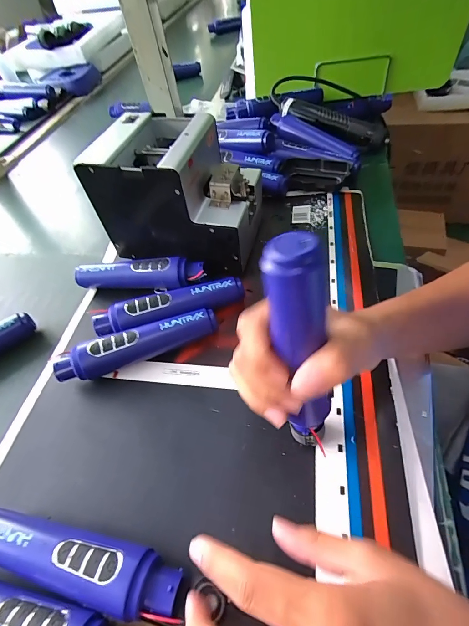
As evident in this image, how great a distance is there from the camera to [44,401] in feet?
1.10

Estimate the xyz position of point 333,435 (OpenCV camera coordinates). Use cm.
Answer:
(8.8, 10.9, 28.6)

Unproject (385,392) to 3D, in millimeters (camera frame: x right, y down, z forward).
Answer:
(140, 73, 298)

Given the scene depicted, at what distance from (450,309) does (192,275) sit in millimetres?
270

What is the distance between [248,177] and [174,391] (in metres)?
0.29

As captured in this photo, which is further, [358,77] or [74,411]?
[358,77]

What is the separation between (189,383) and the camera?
0.34 meters

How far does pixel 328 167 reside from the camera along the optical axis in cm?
50.4

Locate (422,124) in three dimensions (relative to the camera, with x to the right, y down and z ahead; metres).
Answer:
(0.686, -0.686, 1.173)

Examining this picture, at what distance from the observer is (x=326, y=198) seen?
19.19 inches

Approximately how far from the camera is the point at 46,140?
0.79 metres

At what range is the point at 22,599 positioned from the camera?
0.22 m

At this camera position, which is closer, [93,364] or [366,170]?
[93,364]

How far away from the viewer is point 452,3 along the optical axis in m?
0.81

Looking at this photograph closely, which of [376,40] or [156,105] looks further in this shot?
[376,40]

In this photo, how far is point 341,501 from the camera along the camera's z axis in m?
0.26

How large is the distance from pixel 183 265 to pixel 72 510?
0.891 ft

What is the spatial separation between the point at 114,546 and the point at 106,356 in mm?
163

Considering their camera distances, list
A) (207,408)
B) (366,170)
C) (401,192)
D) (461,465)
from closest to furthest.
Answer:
1. (207,408)
2. (461,465)
3. (366,170)
4. (401,192)

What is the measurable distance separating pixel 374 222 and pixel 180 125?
29.4 centimetres

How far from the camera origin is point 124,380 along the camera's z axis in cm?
34.9

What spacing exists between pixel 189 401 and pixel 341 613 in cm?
20.9

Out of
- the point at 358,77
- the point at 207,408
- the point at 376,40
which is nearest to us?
the point at 207,408
